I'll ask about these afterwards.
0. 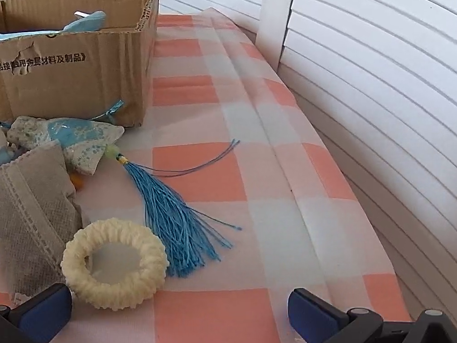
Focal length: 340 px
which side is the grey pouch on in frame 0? left
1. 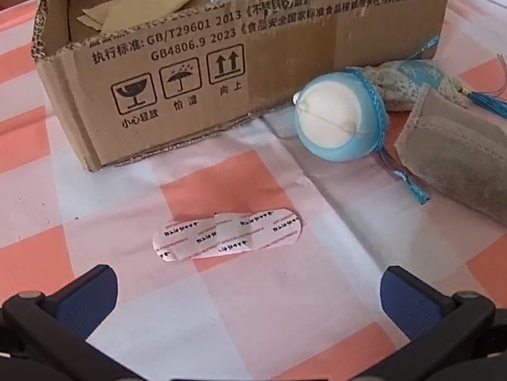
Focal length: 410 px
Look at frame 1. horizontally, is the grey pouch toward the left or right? right
